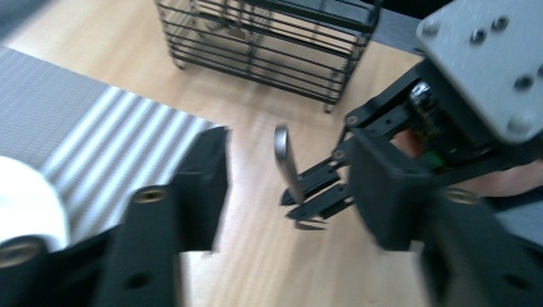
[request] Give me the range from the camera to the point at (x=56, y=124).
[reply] 30.1 centimeters
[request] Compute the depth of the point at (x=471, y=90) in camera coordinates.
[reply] 11.7 centimeters
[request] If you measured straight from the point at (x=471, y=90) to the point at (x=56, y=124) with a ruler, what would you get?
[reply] 36.8 centimeters
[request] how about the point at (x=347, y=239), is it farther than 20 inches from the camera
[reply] no
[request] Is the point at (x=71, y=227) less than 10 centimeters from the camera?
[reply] no
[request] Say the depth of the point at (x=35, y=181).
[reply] 23.7 centimeters
